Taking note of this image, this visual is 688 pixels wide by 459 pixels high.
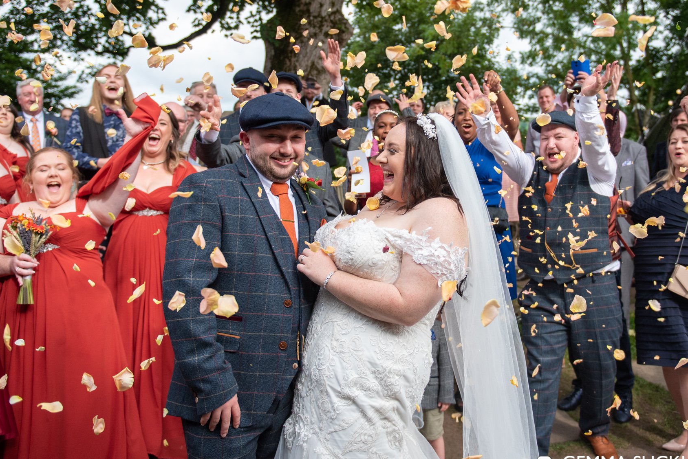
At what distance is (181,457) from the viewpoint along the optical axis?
4.09 metres

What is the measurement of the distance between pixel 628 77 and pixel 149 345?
57.2 ft

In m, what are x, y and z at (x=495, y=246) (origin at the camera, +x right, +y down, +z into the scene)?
(0.77, 0.09, 3.04)

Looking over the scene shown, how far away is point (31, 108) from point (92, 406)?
3.25 metres

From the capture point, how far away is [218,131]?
406 centimetres

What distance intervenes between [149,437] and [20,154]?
9.23 feet

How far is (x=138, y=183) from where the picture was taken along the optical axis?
4445mm

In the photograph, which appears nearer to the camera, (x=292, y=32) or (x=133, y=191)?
(x=133, y=191)

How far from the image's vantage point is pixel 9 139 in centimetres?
514

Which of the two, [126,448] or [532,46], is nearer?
[126,448]

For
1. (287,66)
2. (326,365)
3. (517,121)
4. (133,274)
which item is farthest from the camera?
(287,66)

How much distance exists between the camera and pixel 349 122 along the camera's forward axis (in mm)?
5209

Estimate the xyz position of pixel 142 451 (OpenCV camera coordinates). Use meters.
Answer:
(-1.30, 1.43, 3.75)

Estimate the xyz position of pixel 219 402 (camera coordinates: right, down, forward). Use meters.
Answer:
(-0.50, 0.69, 2.33)

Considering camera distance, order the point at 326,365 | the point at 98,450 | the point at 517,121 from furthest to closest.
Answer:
the point at 517,121 → the point at 98,450 → the point at 326,365

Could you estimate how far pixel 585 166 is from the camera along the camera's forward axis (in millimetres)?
4383

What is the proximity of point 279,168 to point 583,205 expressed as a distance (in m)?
2.56

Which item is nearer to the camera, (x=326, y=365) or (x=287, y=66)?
(x=326, y=365)

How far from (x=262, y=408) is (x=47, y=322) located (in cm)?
187

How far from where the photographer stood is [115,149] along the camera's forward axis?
218 inches

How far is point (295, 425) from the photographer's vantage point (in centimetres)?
266

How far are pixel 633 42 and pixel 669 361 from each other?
49.8ft

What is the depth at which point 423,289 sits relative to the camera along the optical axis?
102 inches
